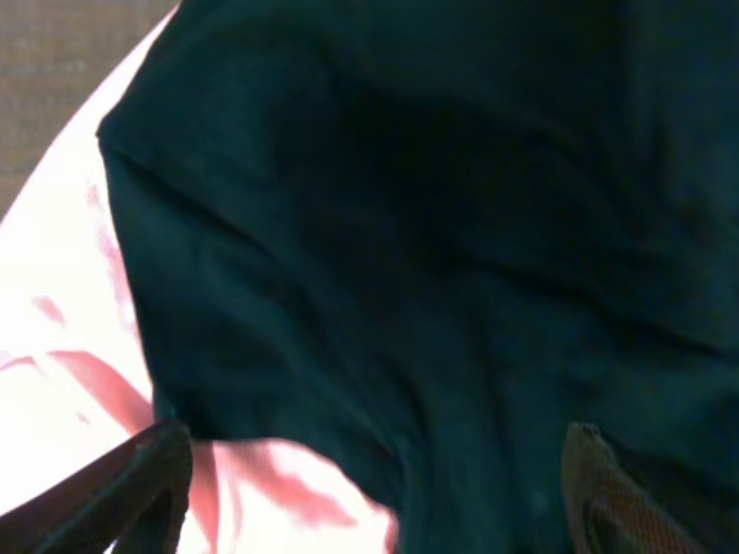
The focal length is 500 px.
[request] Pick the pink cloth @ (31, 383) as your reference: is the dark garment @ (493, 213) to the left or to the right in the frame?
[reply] right
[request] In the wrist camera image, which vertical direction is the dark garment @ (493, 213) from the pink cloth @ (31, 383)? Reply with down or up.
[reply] up
